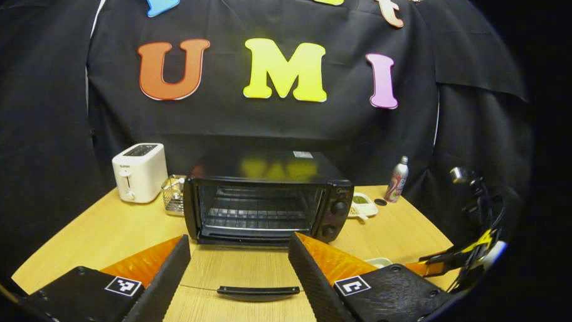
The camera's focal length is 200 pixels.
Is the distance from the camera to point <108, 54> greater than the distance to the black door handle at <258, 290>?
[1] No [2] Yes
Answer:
2
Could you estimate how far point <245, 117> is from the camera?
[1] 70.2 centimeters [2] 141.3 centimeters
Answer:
1
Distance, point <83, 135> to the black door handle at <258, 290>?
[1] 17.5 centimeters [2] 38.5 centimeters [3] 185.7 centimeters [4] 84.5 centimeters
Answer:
4
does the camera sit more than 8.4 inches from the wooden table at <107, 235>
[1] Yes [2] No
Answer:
1
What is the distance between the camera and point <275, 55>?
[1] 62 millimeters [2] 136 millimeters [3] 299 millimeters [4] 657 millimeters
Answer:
4
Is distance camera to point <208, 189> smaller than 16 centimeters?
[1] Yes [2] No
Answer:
2
